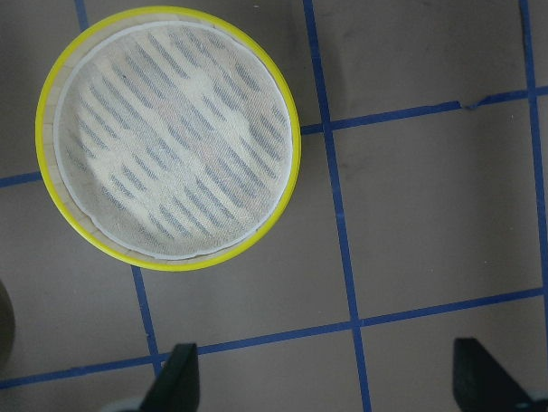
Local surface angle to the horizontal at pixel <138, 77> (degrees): 16
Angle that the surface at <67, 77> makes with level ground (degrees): 65
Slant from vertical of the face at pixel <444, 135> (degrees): 90
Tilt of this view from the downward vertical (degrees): 10
